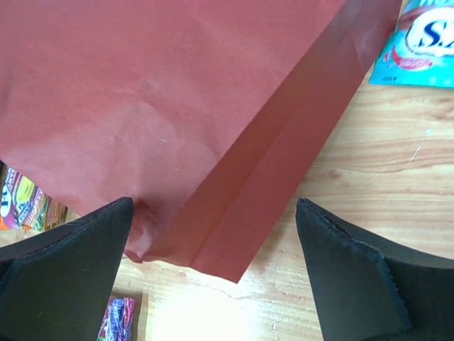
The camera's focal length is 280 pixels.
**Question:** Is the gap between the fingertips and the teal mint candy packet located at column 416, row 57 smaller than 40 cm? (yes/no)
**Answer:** yes

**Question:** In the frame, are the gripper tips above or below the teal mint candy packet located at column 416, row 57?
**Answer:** below

